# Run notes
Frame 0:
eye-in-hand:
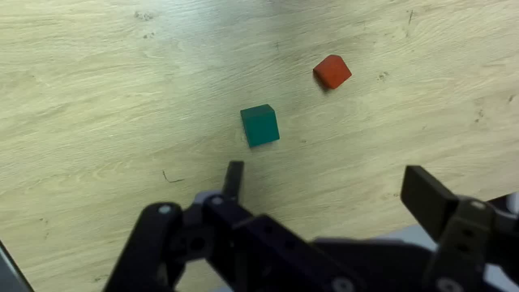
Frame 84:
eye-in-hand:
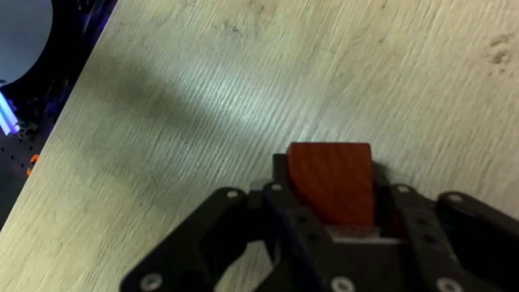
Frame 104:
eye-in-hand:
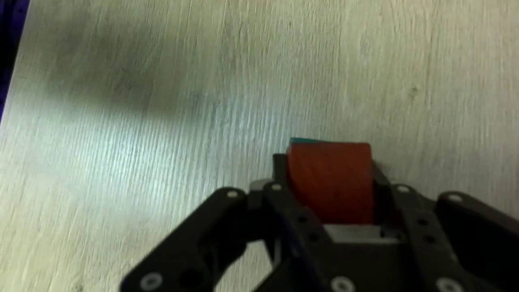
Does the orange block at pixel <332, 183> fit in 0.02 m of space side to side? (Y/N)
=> N
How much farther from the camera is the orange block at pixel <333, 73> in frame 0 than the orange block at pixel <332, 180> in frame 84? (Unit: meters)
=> 0.342 m
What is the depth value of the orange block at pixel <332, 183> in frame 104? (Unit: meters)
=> 0.145 m
